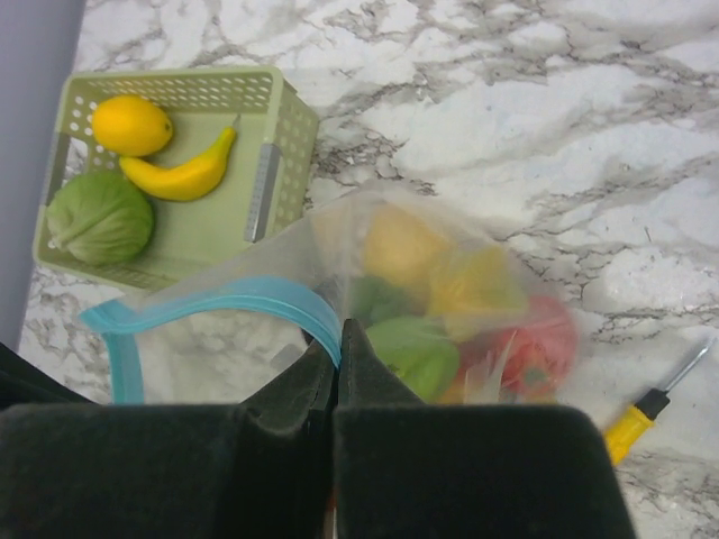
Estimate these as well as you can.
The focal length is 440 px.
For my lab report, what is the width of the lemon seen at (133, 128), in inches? roughly 3.2 inches
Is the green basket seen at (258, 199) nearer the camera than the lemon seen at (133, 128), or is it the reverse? the green basket
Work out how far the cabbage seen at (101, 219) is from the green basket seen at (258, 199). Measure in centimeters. roughly 20.4 centimeters
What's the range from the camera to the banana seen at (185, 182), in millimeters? roughly 454 millimeters
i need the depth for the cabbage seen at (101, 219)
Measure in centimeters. roughly 44.6 centimeters
